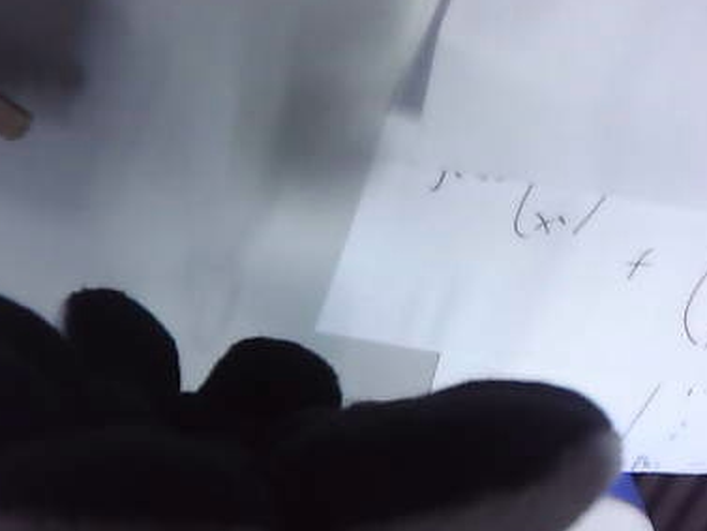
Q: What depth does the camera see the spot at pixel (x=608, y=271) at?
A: about 18.3 centimeters
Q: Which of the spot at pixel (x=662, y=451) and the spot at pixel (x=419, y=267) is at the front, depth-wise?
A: the spot at pixel (x=419, y=267)
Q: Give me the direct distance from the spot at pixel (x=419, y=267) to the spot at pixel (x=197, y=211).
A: about 4.7 centimeters
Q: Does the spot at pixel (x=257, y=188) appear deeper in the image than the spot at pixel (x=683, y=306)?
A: no
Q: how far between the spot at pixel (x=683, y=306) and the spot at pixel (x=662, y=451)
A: about 5.3 centimeters
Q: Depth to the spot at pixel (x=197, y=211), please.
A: about 16.2 centimeters
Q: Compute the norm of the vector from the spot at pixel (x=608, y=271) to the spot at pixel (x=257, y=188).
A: about 7.6 centimeters
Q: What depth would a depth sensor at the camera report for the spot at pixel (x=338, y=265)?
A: about 17.5 centimeters
